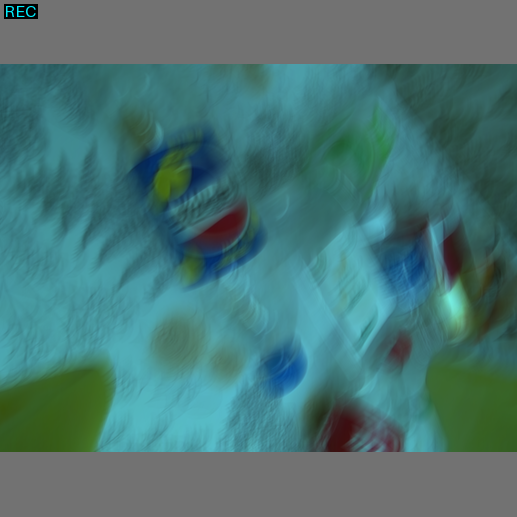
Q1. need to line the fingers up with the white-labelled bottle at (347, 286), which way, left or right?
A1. Right

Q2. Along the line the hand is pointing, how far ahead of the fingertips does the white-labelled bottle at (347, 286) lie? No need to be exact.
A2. About 0.14 meters

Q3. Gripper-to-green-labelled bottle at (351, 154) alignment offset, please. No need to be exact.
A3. 0.07 meters right / 0.04 meters up

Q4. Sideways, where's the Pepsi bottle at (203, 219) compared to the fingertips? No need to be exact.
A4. 0.03 meters left

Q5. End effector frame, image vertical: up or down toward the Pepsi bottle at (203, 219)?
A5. Up

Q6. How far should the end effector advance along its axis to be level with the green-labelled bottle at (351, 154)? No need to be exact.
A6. About 0.20 meters

